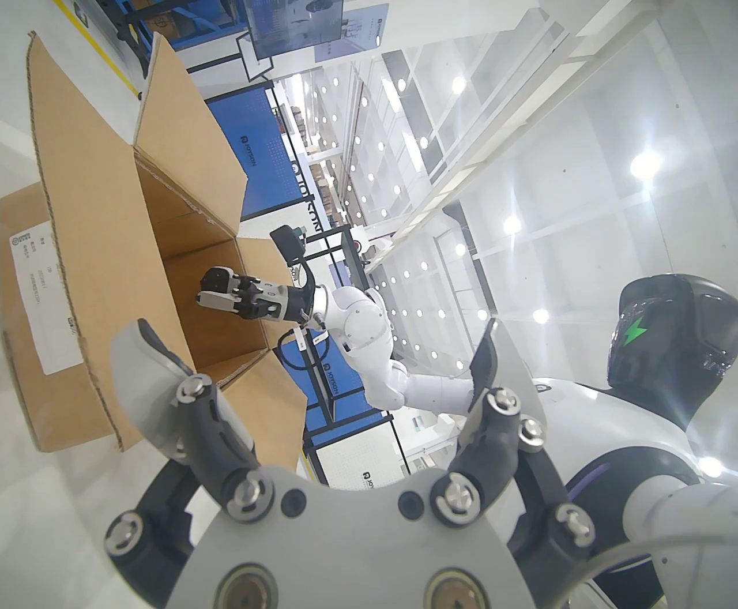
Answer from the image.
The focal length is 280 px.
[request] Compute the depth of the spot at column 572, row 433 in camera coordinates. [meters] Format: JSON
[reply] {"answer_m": 0.36}
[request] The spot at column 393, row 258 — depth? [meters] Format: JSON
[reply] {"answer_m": 7.39}
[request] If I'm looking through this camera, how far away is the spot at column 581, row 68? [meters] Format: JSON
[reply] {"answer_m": 3.30}
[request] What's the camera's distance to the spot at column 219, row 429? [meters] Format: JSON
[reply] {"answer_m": 0.07}
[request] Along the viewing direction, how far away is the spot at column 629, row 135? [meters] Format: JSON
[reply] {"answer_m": 3.26}
